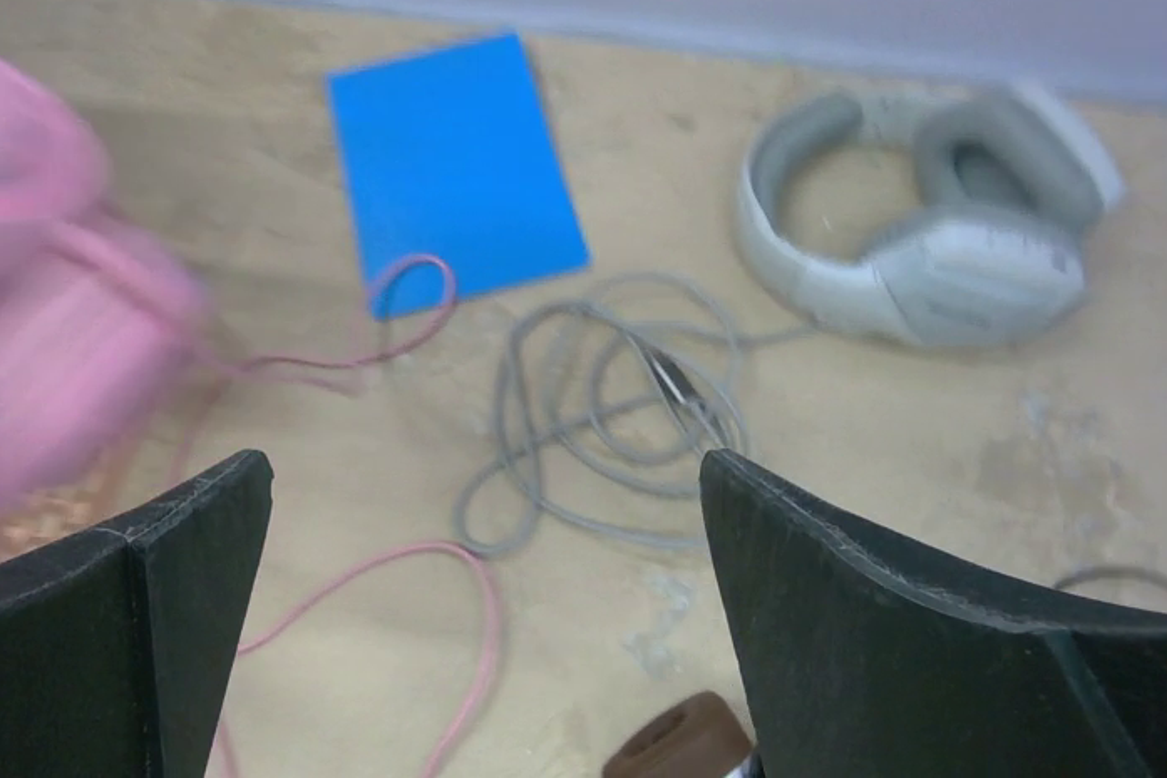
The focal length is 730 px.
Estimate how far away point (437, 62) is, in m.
0.584
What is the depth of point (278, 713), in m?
0.425
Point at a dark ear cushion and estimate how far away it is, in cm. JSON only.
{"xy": [993, 158], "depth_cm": 44.2}
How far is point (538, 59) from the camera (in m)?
0.597
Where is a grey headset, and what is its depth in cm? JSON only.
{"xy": [965, 276], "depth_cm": 39.7}
